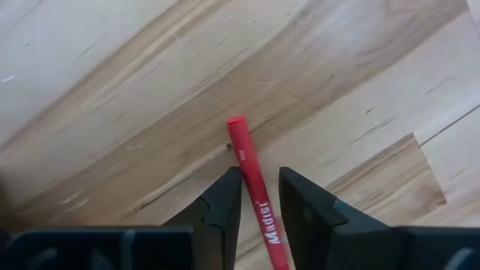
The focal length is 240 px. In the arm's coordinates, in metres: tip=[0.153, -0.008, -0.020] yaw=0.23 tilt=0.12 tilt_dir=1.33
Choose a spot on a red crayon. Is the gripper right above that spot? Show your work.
Red crayon: pixel (244, 146)
Spot straight below the gripper: (264, 179)
Offset right in the image: about -0.009 m
Offset up in the image: about 0.019 m
Image right, in the arm's axes = (cos(yaw), sin(yaw)) = (cos(0.23), sin(0.23)) = (0.974, 0.228)
Image up, in the arm's axes = (-sin(yaw), cos(yaw)) = (-0.228, 0.974)
Move = offset right * image right + offset up * image up = -0.009 * (0.974, 0.228) + 0.019 * (-0.228, 0.974) = (-0.013, 0.016) m
Goal = tip + move = (0.153, -0.008) + (-0.013, 0.016) = (0.140, 0.008) m
Length of the move = sqrt((-0.013)^2 + 0.016^2) = 0.021 m
Lined up (within 0.02 m)? 0.021 >= 0.02, so no
